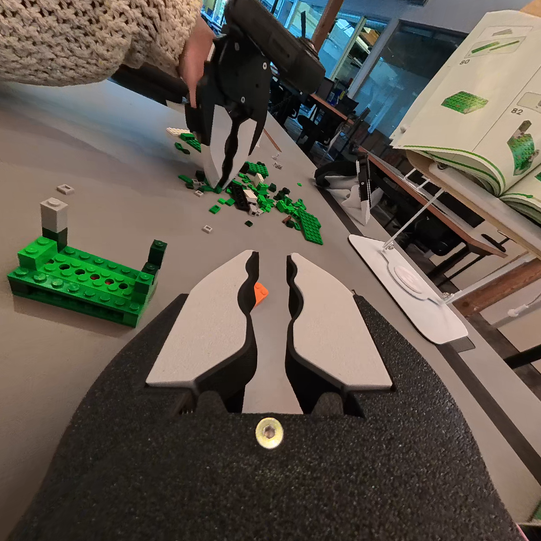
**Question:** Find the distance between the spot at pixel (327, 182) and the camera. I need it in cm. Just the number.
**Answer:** 56.2

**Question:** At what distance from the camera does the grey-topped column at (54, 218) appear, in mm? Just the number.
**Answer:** 125

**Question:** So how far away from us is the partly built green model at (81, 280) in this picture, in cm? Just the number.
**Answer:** 13.5

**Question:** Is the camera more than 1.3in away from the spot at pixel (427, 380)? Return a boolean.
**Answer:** True

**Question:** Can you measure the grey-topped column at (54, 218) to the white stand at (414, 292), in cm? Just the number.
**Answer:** 44.9

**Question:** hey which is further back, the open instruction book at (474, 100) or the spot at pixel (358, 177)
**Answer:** spot at pixel (358, 177)

